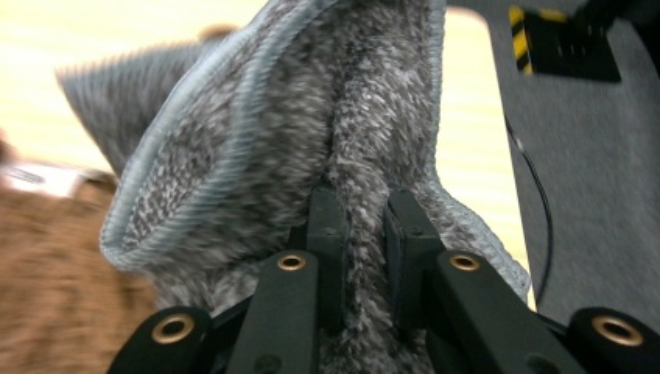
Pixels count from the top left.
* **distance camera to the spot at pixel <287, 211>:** 11.1 cm
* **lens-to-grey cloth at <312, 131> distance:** 10.8 cm
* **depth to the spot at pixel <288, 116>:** 10.3 cm
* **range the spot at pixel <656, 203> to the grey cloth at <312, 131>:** 132.7 cm
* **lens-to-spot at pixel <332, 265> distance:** 7.7 cm
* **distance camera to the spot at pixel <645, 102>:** 118.2 cm
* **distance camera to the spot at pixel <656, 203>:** 100.1 cm
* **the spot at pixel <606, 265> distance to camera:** 90.9 cm
